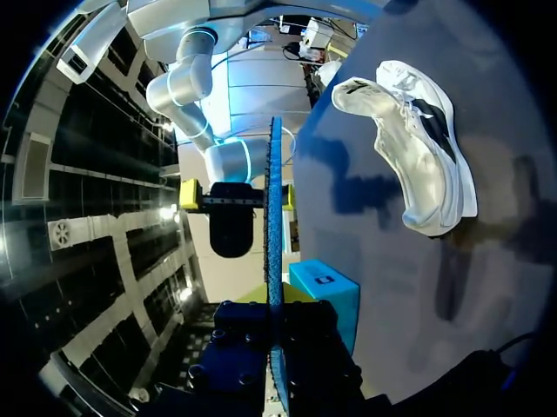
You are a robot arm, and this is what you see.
How do the point at (197, 154) and the point at (322, 203) compare, which is closer to the camera? Answer: the point at (322, 203)
Please tell me the depth of the point at (338, 278) as seen from the camera. Use m. Answer: 0.55 m
Estimate how far from the lens the point at (213, 279) is. Use m. Answer: 2.52 m
Is the point at (332, 63) less than 0.6 m out from the lens? Write 1 for yes and 0 for no. Answer: 0
So how far is the point at (322, 203) from the point at (207, 93) (m)? Answer: 0.56 m
What's the camera depth reading for the point at (207, 93) (m)? Answer: 0.39 m
What is the distance between the point at (338, 278) and the point at (332, 63), measured point to point (m)? Answer: 1.99 m
